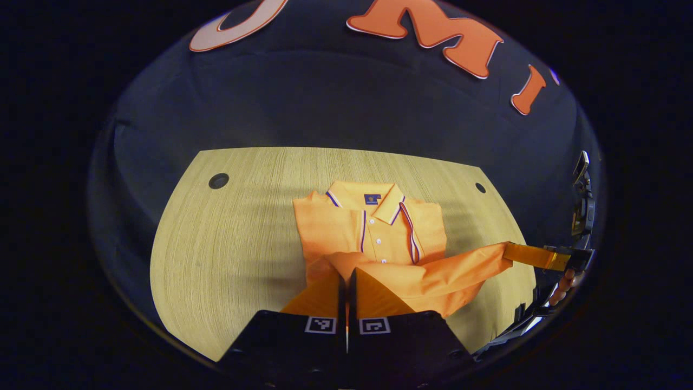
Between the table near (x=227, y=244) and pixel (x=236, y=99), the distance is fifteen inches.
The depth of the table near (x=227, y=244) is ten inches.
The camera sees pixel (x=302, y=79) at a depth of eleven inches.
Between pixel (x=475, y=117) and pixel (x=218, y=110), the distance is twenty-nine inches.
Of pixel (x=218, y=110) and pixel (x=305, y=295), nearest the camera position is pixel (x=305, y=295).
In the real scene, pixel (x=300, y=278) and pixel (x=305, y=295) are separated by seven inches, point to point.
Pixel (x=402, y=156) is at a depth of twenty-two inches.
Of pixel (x=300, y=278) and pixel (x=236, y=99), the more remote from the camera is pixel (x=236, y=99).
